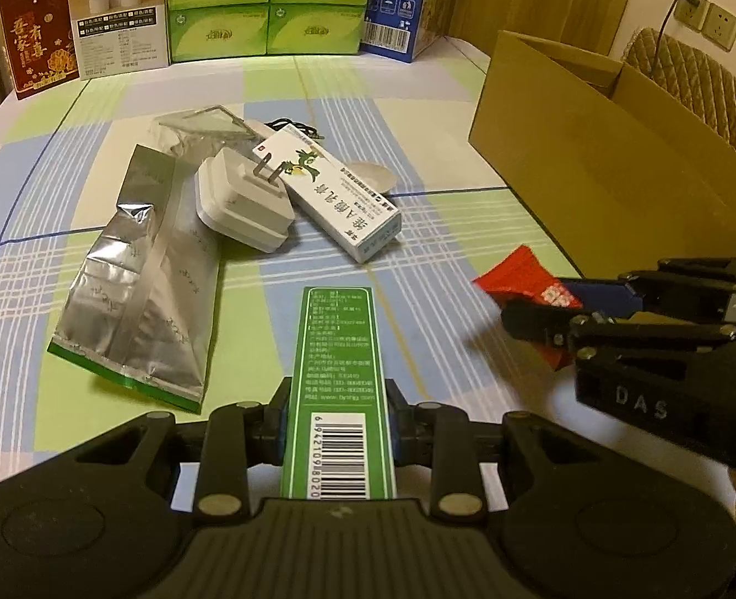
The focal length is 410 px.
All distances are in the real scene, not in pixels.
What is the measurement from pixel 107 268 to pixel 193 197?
0.080 metres

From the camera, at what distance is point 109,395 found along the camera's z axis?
7.32 inches

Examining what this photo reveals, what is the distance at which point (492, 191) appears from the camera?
0.355m

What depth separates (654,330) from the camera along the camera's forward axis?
0.379ft

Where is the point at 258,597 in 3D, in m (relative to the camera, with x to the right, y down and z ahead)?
(-0.013, 0.039, 0.042)

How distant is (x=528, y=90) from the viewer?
11.78 inches

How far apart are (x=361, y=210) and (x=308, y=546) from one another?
22.9cm

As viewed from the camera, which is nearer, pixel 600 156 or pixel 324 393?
pixel 324 393

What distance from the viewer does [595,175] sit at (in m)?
0.262

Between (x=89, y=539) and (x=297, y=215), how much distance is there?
10.61 inches

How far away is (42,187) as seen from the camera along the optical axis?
0.272 m

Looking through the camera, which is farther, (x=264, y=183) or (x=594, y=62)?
(x=594, y=62)

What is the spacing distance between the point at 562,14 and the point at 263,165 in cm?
84.3

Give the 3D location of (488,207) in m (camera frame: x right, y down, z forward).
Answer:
(0.105, -0.079, 0.341)

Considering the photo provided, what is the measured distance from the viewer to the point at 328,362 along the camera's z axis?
0.436 ft

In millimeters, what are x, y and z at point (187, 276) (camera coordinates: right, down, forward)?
(-96, -12, 205)

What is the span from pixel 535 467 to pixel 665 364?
6.7cm

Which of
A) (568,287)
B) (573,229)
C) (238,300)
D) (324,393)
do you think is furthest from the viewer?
(573,229)

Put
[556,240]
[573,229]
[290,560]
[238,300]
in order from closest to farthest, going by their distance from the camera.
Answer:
[290,560]
[238,300]
[573,229]
[556,240]

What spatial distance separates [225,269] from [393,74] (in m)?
0.390

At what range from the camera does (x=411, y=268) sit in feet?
0.920

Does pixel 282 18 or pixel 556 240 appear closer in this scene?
pixel 556 240

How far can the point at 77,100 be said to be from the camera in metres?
0.366
